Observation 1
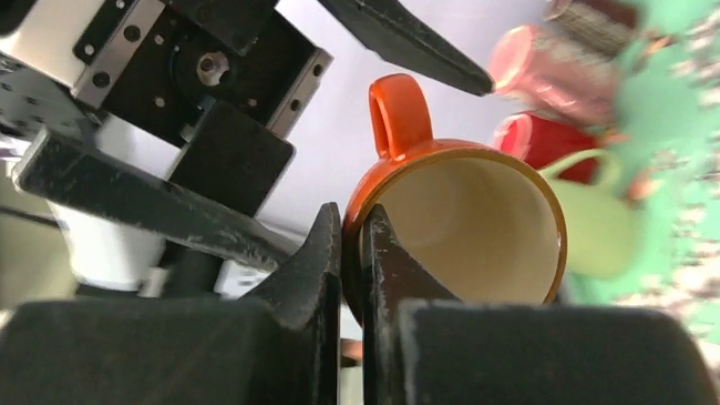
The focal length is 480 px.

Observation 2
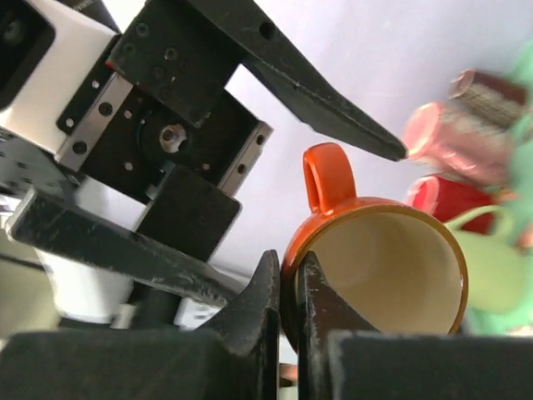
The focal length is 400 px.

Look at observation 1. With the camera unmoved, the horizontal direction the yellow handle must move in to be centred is left.
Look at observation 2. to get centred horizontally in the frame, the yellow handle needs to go left.
